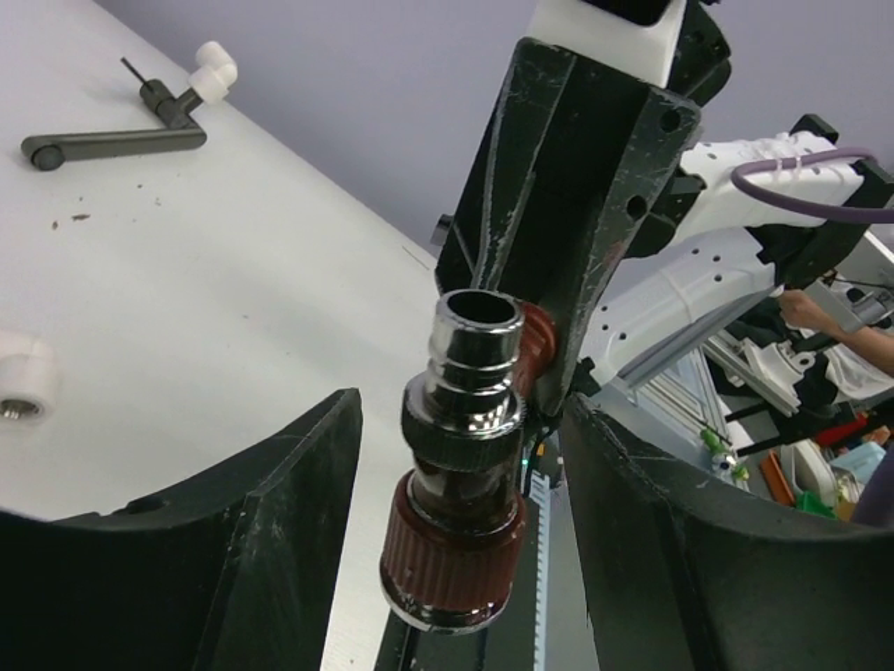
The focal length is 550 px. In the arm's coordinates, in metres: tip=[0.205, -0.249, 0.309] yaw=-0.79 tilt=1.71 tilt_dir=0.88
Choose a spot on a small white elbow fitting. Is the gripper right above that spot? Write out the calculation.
Small white elbow fitting: at (30, 369)
Where the gripper would land: below the image
Error right in the image ≈ -0.158 m
Error up in the image ≈ 0.141 m
Image right, in the arm's axes = (cos(yaw), sin(yaw)) = (cos(-0.79), sin(-0.79)) = (0.704, -0.710)
Image up, in the arm's axes = (-sin(yaw), cos(yaw)) = (0.710, 0.704)
Move = error right · image right + error up · image up = -0.158 · (0.704, -0.710) + 0.141 · (0.710, 0.704) = (-0.011, 0.211) m
Goal = tip + move = (0.205, -0.249) + (-0.011, 0.211) = (0.194, -0.038) m
Distance to move = √((-0.011)² + 0.211²) = 0.211 m
Lined up (within 0.02 m)? 0.211 ≥ 0.02, so no
